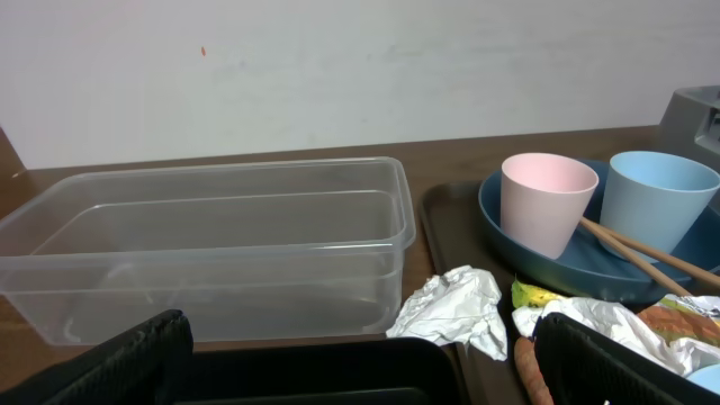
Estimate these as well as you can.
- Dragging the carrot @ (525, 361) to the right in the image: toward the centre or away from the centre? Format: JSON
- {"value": "away from the centre"}
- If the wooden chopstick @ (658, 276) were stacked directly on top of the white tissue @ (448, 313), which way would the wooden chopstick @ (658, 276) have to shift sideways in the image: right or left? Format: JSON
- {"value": "left"}
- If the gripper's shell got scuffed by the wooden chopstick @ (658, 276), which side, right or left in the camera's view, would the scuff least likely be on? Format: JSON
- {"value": "left"}
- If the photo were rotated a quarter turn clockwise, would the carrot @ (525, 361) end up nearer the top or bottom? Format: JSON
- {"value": "bottom"}
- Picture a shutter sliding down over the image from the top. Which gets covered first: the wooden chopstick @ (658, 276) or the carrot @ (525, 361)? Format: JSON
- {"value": "the wooden chopstick"}
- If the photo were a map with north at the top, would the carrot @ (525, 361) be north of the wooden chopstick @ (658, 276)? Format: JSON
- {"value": "no"}
